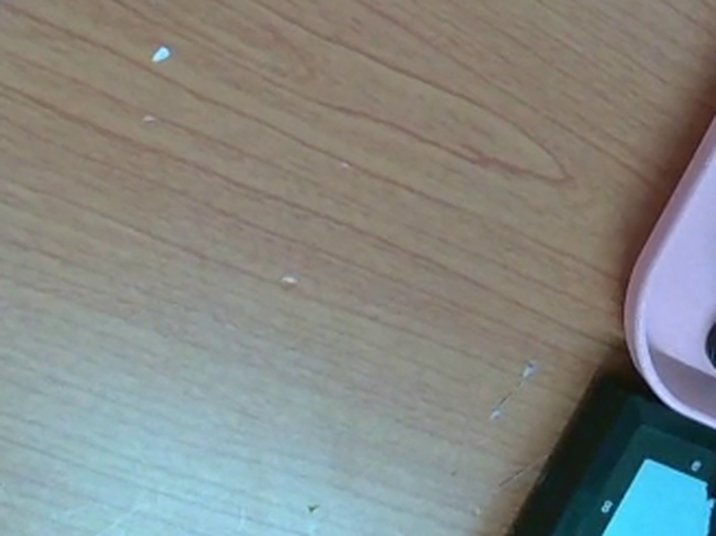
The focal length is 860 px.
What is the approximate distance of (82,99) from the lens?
18.2 cm

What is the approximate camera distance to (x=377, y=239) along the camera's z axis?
0.213 m

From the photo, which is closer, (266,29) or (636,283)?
(266,29)

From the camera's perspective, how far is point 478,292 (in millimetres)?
226

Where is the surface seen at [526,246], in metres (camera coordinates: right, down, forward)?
(0.043, -0.006, 0.226)

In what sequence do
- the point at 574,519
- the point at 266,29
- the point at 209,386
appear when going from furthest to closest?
the point at 574,519
the point at 209,386
the point at 266,29

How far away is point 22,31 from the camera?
174 millimetres

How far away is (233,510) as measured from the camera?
0.224 meters

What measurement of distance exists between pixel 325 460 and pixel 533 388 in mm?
60

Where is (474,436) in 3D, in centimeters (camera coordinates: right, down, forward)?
(3.1, 4.5, 23.9)

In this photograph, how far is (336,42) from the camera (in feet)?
0.639

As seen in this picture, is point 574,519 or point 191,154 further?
point 574,519

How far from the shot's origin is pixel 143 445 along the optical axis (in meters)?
0.211

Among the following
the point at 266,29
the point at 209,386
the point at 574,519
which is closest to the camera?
the point at 266,29

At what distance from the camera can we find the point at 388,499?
23.7 centimetres

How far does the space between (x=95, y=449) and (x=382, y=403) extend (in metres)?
0.073

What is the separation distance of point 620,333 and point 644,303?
19 millimetres

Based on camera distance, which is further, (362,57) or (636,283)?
(636,283)

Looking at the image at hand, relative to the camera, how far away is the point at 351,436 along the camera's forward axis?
0.227 m

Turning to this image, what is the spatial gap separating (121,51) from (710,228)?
0.526ft

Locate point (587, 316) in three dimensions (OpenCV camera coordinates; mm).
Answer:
(62, 13, 238)

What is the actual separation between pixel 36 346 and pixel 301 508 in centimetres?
8.1
